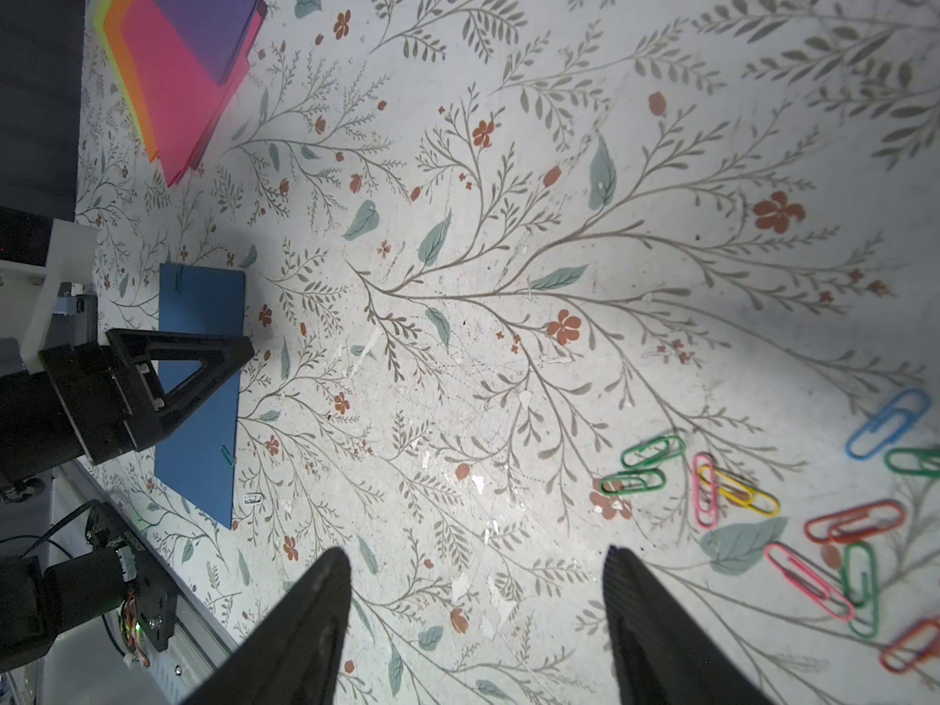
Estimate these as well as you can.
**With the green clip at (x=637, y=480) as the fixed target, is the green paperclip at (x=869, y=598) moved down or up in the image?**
up

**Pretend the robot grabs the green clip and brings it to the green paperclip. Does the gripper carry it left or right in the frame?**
right

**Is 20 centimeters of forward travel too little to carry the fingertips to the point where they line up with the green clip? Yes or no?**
no

